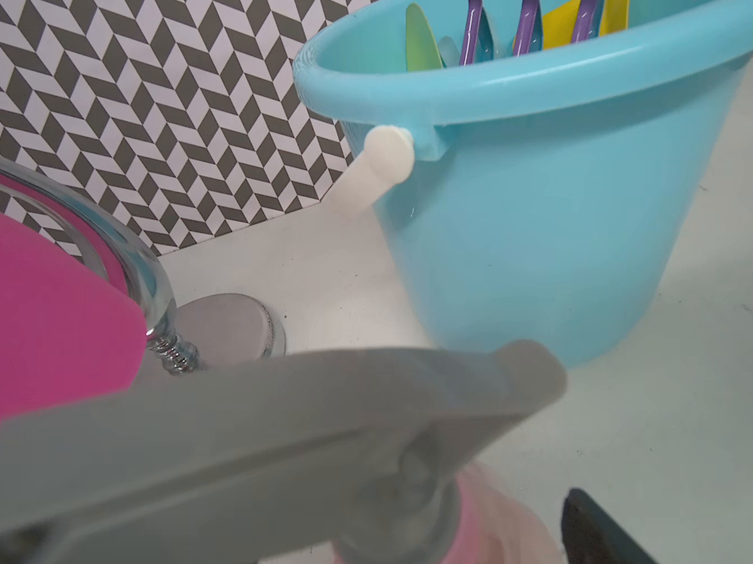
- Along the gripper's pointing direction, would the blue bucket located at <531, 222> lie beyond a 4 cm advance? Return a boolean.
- True
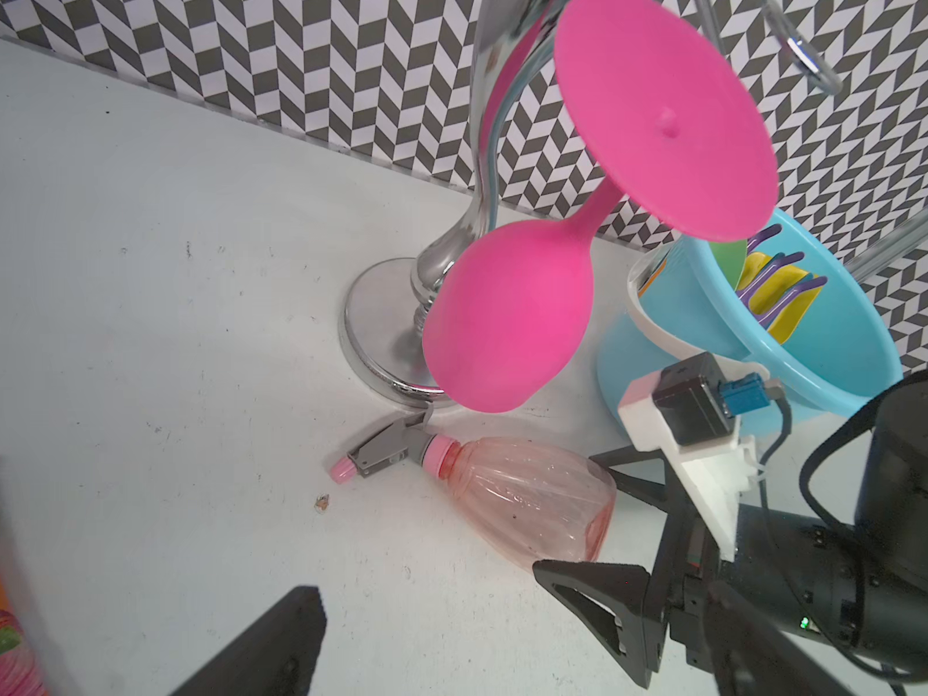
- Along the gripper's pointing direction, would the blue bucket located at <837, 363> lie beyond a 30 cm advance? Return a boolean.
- False
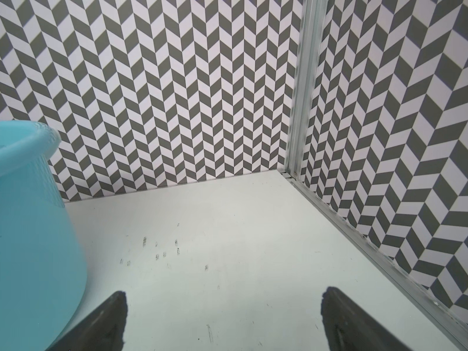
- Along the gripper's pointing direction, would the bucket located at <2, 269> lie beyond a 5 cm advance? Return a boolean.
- False
